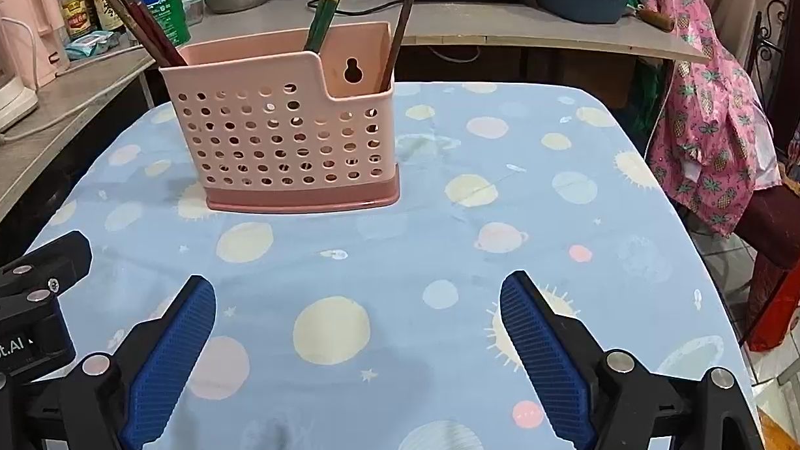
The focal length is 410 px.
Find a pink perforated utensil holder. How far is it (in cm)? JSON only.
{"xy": [285, 134], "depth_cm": 31.2}
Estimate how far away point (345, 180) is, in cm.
34.2
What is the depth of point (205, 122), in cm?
31.4
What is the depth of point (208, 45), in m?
0.334
